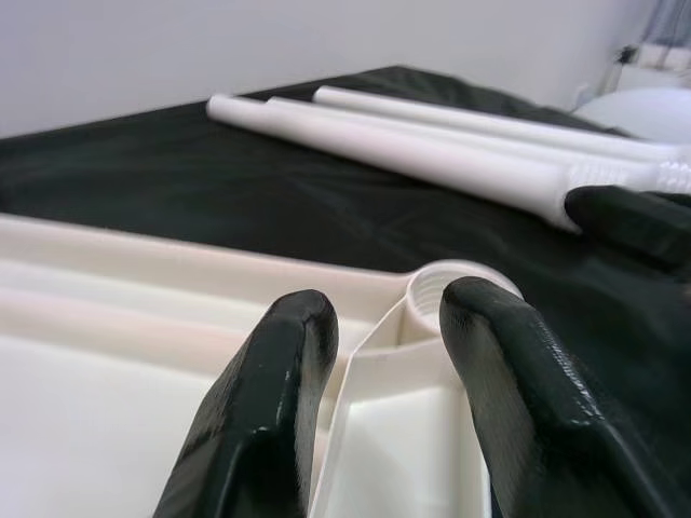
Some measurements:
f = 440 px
[request] Say the depth of the spot at pixel (166, 190). A rough figure will do.
[reply] It's roughly 0.34m from the lens.
[request] Say the depth of the spot at pixel (442, 407). A rough figure will do.
[reply] It's roughly 0.17m from the lens.
[request] Say the depth of the spot at pixel (241, 405). A rough figure will do.
[reply] It's roughly 0.06m from the lens.
